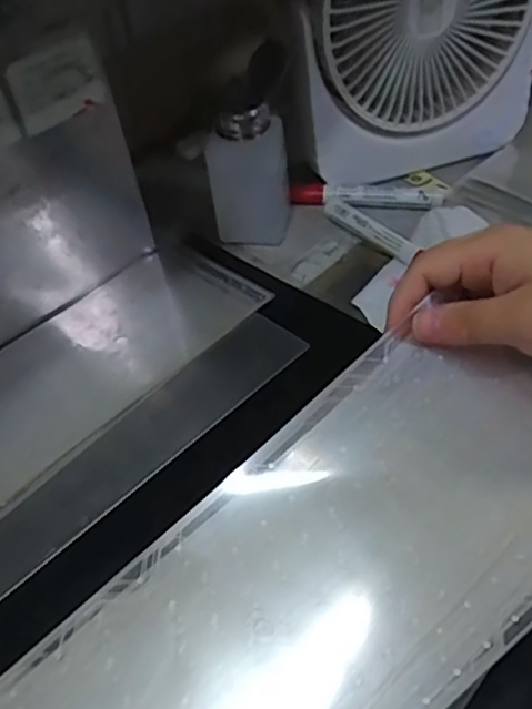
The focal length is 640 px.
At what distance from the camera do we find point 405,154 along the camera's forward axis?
0.575 metres

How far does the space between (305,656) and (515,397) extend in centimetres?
18.0

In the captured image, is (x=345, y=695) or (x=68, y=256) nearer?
(x=345, y=695)

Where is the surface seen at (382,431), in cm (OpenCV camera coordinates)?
(6.1, 4.1, 32.8)

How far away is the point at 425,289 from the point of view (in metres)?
0.338

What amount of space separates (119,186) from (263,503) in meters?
0.283

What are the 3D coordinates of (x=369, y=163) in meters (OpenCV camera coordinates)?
(0.090, -0.157, 0.574)

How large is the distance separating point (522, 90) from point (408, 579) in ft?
1.522

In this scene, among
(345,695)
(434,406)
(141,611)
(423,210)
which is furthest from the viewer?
(423,210)

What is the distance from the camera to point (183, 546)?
0.968 feet

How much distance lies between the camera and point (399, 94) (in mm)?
560

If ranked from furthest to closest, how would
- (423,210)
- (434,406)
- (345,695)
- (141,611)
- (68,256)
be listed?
(423,210) → (68,256) → (434,406) → (141,611) → (345,695)

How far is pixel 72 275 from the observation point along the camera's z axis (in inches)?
18.97

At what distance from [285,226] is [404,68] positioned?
14.9 cm

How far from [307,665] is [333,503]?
3.13 inches

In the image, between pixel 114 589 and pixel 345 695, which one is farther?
pixel 114 589

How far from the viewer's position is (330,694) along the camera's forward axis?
0.797 ft

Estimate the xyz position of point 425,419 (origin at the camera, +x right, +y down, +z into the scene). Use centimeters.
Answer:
(8.5, 3.6, 33.2)

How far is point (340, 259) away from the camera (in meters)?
0.518

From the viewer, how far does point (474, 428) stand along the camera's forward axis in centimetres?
33.1

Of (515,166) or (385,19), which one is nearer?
(385,19)

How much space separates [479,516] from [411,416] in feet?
0.207

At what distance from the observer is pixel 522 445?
327 mm
